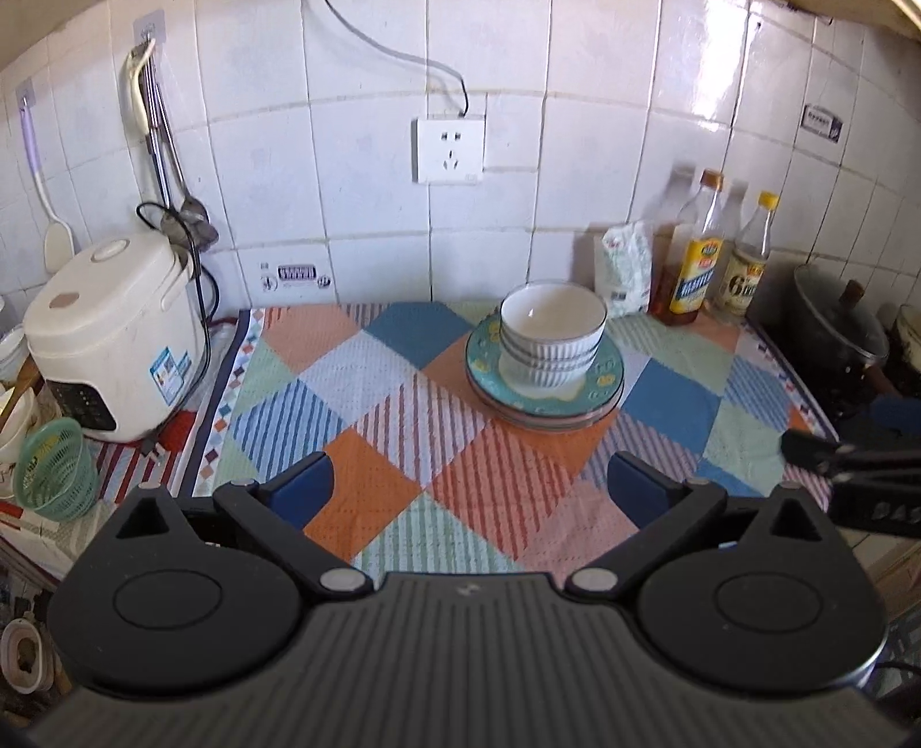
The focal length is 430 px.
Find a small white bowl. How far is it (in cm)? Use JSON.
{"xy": [554, 320], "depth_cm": 49.6}
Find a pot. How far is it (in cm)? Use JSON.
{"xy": [833, 331], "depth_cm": 50.7}
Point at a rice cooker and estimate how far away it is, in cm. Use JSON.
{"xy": [113, 328], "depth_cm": 35.9}
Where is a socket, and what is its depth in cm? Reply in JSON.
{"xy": [449, 147], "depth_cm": 50.8}
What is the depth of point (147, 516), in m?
0.073
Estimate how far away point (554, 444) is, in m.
0.484
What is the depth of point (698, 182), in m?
0.557
